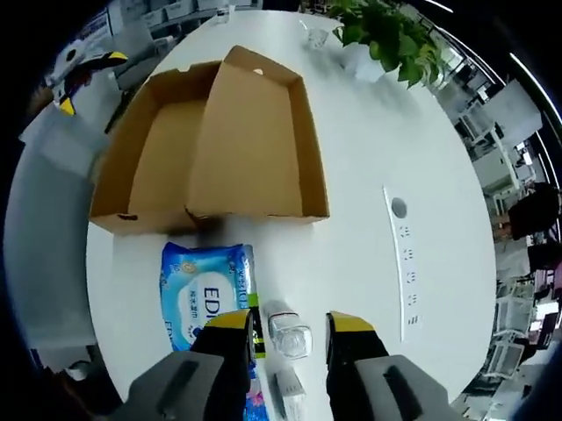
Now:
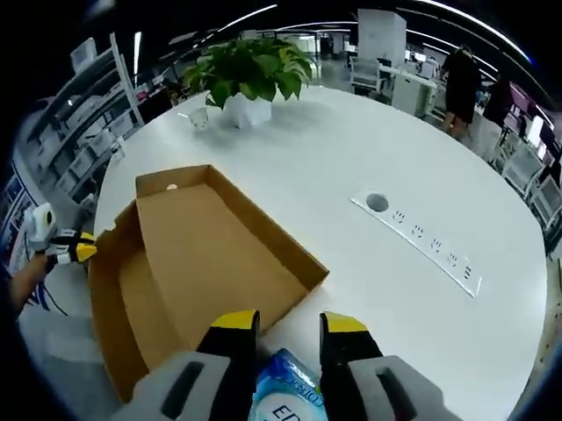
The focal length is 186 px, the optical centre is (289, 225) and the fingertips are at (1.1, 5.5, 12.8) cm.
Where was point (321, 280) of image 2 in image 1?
[318, 216]
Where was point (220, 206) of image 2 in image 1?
[286, 114]
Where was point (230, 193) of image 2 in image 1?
[302, 111]
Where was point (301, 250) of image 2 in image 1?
[323, 190]
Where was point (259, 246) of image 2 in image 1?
[294, 164]
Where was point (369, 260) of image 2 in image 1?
[359, 238]
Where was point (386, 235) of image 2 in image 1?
[385, 236]
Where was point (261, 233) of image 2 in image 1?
[302, 157]
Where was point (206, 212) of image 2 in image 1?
[273, 108]
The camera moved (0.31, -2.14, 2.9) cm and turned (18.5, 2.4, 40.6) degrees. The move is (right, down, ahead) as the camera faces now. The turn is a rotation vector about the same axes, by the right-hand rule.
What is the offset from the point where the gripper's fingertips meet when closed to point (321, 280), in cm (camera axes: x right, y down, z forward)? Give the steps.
In image 1: (318, 216)
Lens distortion: too large to triangulate
Estimated depth ≈ 20.0 cm
Right of the camera ≈ 3.6 cm
Down from the camera ≈ 6.2 cm
Offset = (right, down, depth) - fingertips = (3.6, 6.2, 20.0) - (1.1, 5.5, 12.8) = (2.5, 0.7, 7.2) cm
Is that point where the fingertips would close? no
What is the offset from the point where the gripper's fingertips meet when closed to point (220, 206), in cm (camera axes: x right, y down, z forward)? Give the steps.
In image 1: (286, 114)
Lens distortion: too large to triangulate
Estimated depth ≈ 29.8 cm
Right of the camera ≈ -11.6 cm
Down from the camera ≈ -3.2 cm
Offset = (right, down, depth) - fingertips = (-11.6, -3.2, 29.8) - (1.1, 5.5, 12.8) = (-12.7, -8.7, 17.0) cm
Is that point where the fingertips would close? no
